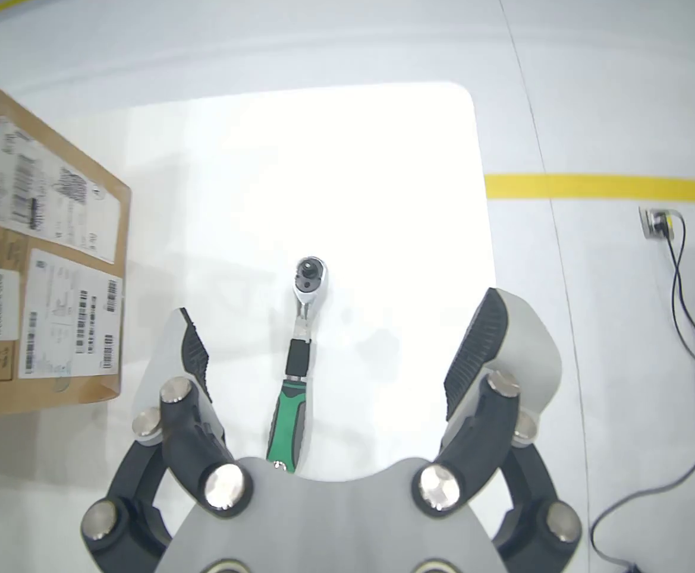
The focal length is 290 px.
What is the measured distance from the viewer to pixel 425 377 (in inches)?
10.44

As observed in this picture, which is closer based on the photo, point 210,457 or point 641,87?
point 210,457

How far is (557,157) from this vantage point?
3.271 ft

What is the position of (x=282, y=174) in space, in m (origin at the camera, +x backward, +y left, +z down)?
(-0.312, 0.073, -0.120)

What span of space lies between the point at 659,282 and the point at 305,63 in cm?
155.7

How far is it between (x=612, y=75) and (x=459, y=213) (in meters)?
1.51

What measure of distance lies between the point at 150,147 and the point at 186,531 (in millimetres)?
405

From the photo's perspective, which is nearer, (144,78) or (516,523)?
(516,523)

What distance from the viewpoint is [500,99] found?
106.8 centimetres

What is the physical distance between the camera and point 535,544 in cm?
5.9

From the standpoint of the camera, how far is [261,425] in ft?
0.88

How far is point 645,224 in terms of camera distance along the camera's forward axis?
92.2 centimetres

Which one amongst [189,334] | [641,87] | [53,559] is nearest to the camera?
[189,334]

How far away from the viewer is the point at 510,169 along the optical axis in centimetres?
99.4

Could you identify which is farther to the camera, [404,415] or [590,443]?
[590,443]

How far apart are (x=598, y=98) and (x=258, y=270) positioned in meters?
1.53

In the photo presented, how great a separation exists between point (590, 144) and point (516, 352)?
1383 millimetres

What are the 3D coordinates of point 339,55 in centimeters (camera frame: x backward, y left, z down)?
(-115.8, 3.9, -97.6)

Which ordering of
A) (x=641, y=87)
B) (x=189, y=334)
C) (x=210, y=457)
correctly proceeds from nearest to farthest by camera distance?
1. (x=210, y=457)
2. (x=189, y=334)
3. (x=641, y=87)

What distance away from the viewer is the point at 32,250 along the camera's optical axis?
20.6cm

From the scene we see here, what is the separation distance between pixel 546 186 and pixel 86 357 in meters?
1.25

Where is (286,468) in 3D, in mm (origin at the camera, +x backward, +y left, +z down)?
(-234, 50, 150)

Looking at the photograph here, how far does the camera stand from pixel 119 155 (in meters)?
0.33
